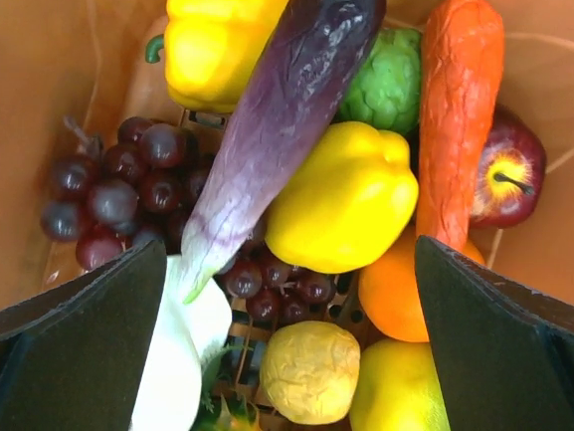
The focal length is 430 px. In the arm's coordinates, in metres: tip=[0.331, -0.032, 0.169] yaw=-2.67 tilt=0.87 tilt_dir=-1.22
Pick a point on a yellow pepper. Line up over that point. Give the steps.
Yellow pepper: pixel (344, 204)
Going straight down, the gripper lands at: (270, 227)
Gap right in the image: about 0.033 m
Gap up in the image: about 0.011 m
Image right, in the arm's axes = (cos(yaw), sin(yaw)) = (cos(-2.67), sin(-2.67)) = (-0.891, -0.454)
Image up, in the arm's axes = (-sin(yaw), cos(yaw)) = (0.454, -0.891)
Move = gap right * image right + gap up * image up = 0.033 * (-0.891, -0.454) + 0.011 * (0.454, -0.891) = (-0.024, -0.025) m
Goal = tip + move = (0.331, -0.032) + (-0.024, -0.025) = (0.307, -0.057) m
Distance to move = sqrt((-0.024)^2 + (-0.025)^2) = 0.035 m
Lined up to begin with (within 0.02 m)? 0.035 >= 0.02, so no
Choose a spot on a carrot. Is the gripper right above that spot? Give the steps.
Carrot: pixel (465, 27)
Going straight down, the gripper lands at: (270, 227)
Gap right in the image: about 0.084 m
Gap up in the image: about 0.091 m
Image right, in the arm's axes = (cos(yaw), sin(yaw)) = (cos(-2.67), sin(-2.67)) = (-0.891, -0.454)
Image up, in the arm's axes = (-sin(yaw), cos(yaw)) = (0.454, -0.891)
Move = gap right * image right + gap up * image up = 0.084 * (-0.891, -0.454) + 0.091 * (0.454, -0.891) = (-0.034, -0.119) m
Goal = tip + move = (0.331, -0.032) + (-0.034, -0.119) = (0.297, -0.151) m
Distance to move = sqrt((-0.034)^2 + (-0.119)^2) = 0.124 m
Lined up (within 0.02 m)? 0.124 >= 0.02, so no
